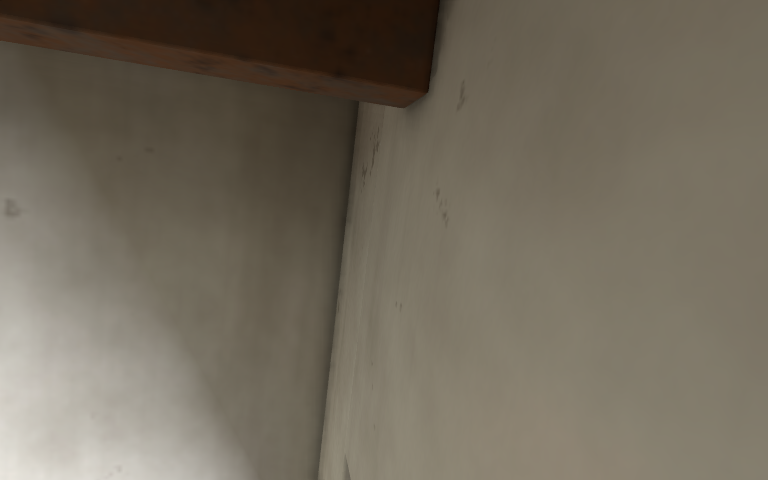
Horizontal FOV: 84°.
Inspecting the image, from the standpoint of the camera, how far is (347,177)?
79.8 centimetres

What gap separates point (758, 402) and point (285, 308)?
76.3 centimetres

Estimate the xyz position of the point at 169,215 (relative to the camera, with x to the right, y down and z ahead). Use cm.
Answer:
(-37.3, -4.3, 74.1)

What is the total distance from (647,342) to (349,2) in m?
0.327

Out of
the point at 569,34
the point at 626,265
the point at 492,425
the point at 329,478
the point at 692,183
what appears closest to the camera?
the point at 692,183

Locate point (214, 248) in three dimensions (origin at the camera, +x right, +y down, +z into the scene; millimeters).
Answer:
(-304, 15, 764)

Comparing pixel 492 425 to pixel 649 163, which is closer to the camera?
pixel 649 163

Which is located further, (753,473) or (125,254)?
(125,254)

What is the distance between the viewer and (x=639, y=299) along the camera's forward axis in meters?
0.132

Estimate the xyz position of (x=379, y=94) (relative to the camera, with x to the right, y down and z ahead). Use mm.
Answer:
(-4, -133, 391)

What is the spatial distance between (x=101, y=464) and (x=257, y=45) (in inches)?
32.24

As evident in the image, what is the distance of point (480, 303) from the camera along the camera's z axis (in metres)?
0.236

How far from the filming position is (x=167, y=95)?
71.7 centimetres

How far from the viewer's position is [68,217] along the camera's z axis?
709 millimetres

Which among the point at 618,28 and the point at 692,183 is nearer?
the point at 692,183

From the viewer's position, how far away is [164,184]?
0.733m

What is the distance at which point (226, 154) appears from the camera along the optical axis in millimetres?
748

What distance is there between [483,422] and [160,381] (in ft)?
2.412

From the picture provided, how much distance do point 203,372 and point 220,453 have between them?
0.166m

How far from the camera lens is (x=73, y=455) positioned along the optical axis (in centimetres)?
75.8

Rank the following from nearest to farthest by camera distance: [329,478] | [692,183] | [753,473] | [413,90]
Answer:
1. [753,473]
2. [692,183]
3. [413,90]
4. [329,478]

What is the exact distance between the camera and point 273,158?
76.5 cm

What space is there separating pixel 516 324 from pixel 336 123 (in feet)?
2.140
